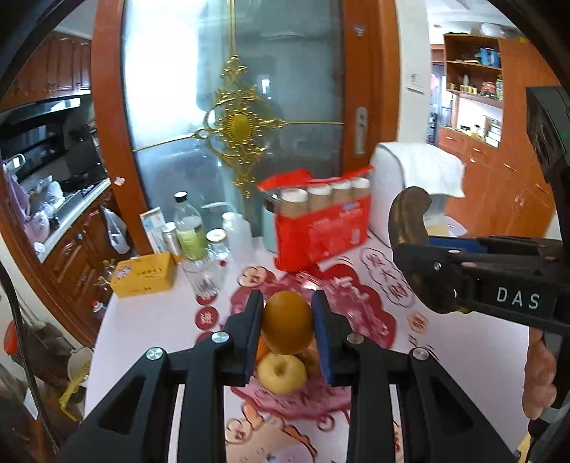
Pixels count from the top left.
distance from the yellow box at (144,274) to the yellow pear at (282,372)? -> About 41.4 cm apart.
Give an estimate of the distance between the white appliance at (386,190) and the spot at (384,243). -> The distance is about 16.5 cm.
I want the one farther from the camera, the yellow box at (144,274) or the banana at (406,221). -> The yellow box, I'd say.
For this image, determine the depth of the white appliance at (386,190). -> The camera is 52.5 cm from the white appliance at (386,190).
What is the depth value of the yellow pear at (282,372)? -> Around 27.8 cm.
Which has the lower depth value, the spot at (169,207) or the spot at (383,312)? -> It's the spot at (383,312).
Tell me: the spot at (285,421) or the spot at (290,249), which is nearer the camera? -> the spot at (285,421)
